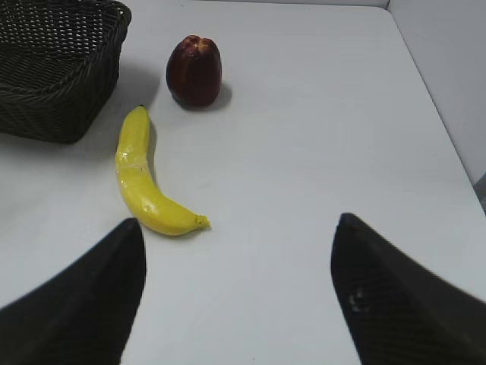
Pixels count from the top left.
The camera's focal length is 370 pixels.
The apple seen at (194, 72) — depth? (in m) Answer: About 0.460 m
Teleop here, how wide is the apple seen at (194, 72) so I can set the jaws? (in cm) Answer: About 6.9 cm
